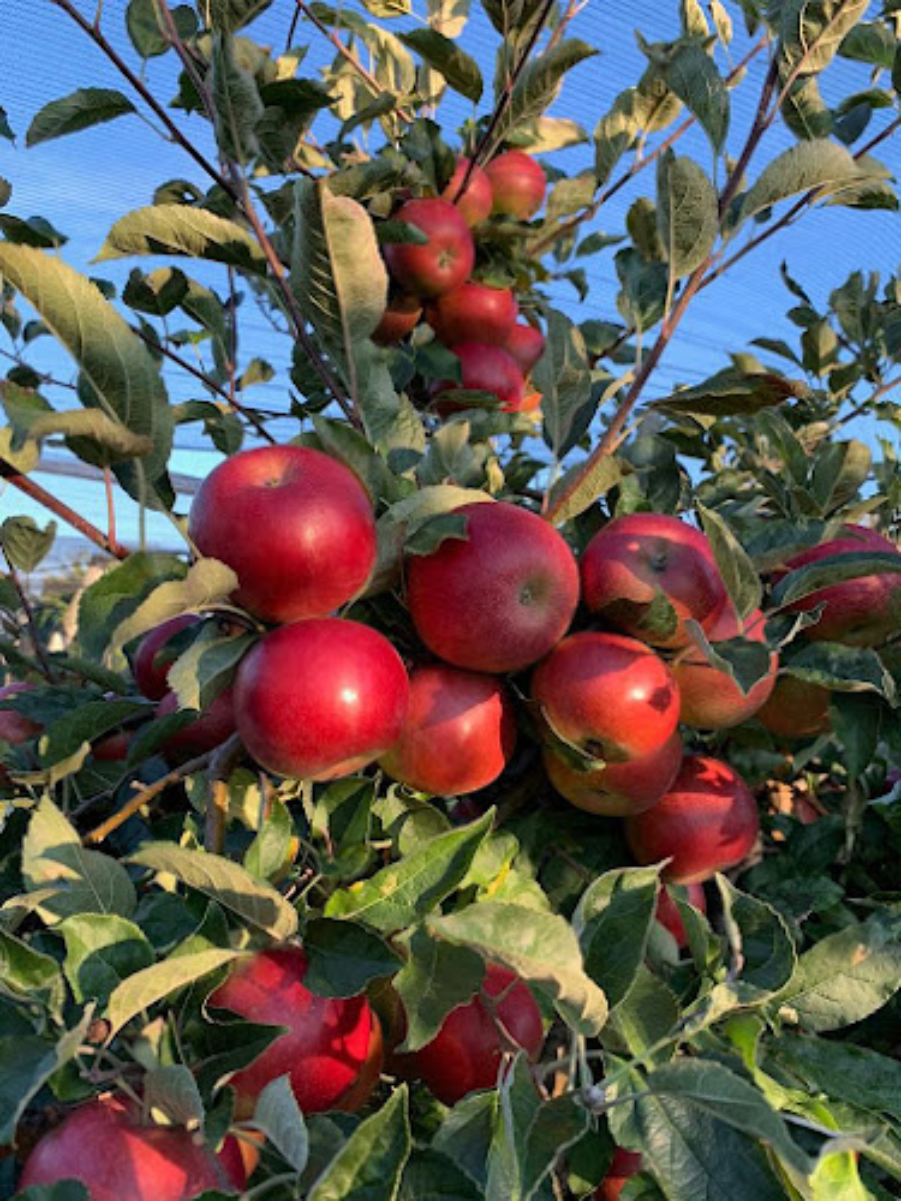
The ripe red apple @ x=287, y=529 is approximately 7.5 centimeters in width.
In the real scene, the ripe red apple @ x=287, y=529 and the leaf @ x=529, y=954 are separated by 20.7 centimeters, point to point.
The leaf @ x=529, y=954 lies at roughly 61.0 centimeters from the camera.
